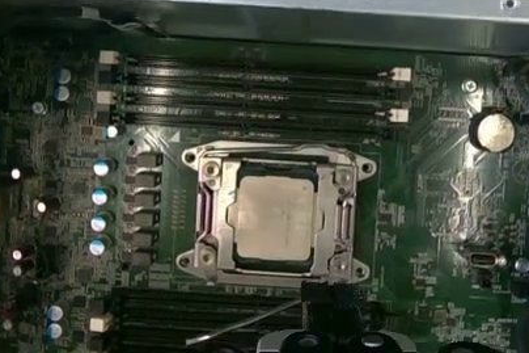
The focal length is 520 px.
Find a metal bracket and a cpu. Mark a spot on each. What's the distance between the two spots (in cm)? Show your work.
Metal bracket: pixel (203, 226), depth ≈ 27.5 cm
Cpu: pixel (276, 221), depth ≈ 27.1 cm
Offset in the image plane ≈ 3.9 cm
Depth offset = 27.5 - 27.1 = 0.4 cm
Distance = √(offset in the image plane² + depth offset²) = √(3.9² + 0.4²) = 3.9 cm
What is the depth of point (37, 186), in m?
0.278
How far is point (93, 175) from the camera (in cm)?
27.8
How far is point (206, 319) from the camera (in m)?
0.276
